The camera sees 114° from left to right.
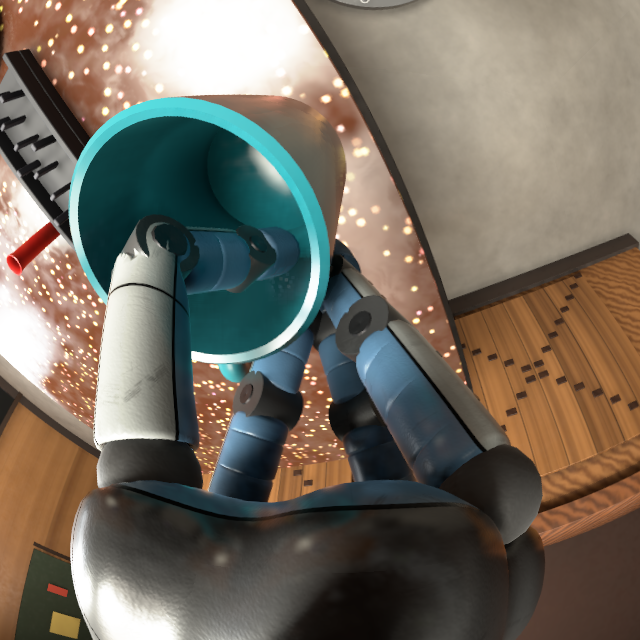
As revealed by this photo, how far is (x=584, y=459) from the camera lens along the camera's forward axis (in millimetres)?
646

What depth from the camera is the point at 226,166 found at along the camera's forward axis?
0.457 feet

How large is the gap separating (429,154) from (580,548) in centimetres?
237.0

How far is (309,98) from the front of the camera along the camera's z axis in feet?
0.78

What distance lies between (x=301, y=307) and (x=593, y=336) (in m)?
1.25

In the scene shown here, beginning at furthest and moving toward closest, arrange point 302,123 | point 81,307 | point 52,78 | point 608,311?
point 608,311 → point 81,307 → point 52,78 → point 302,123

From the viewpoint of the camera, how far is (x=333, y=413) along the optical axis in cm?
10.5

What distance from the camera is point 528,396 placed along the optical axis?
0.88m

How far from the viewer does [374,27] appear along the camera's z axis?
2.236 ft

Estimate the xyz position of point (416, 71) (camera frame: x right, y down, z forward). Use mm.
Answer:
(301, -776, 768)

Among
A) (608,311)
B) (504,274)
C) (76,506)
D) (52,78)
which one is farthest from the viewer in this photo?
(76,506)

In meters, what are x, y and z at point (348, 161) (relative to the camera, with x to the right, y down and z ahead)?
(0.027, -0.149, 0.278)

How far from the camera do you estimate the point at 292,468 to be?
116.1cm

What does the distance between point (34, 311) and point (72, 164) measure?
0.36 m

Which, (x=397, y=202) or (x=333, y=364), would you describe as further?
(x=397, y=202)

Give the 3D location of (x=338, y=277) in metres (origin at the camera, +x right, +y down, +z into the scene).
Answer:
(0.006, -0.013, 0.102)

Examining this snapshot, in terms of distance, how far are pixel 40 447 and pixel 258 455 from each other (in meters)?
4.37

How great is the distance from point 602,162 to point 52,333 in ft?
5.99

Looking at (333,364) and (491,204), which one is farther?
(491,204)

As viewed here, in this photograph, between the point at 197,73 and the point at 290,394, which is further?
the point at 197,73

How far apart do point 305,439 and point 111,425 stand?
654mm

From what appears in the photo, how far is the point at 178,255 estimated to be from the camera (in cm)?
6.7

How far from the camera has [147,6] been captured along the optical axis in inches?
6.46
